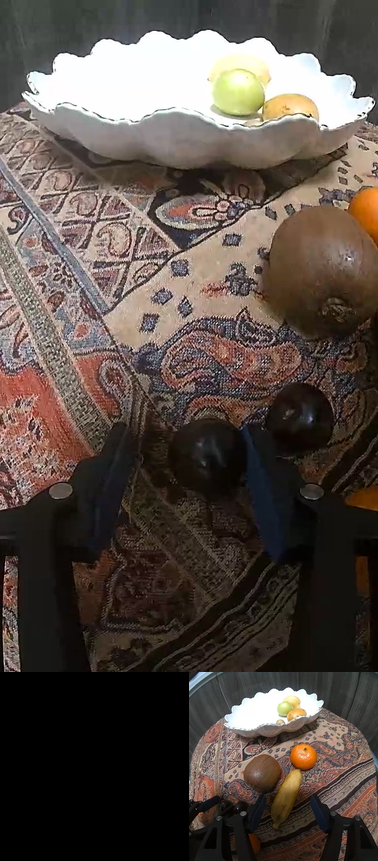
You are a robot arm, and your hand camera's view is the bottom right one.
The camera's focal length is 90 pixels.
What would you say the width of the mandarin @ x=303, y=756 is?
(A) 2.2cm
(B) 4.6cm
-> B
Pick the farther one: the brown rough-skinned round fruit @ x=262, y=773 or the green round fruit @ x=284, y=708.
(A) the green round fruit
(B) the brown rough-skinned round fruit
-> A
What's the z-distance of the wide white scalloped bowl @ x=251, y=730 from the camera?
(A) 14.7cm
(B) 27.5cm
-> A
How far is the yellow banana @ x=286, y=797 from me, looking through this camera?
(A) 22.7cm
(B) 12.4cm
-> B
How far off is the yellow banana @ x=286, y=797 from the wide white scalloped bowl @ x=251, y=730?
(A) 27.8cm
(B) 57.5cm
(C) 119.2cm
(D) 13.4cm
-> D
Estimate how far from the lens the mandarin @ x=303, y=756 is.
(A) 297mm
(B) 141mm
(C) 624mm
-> B
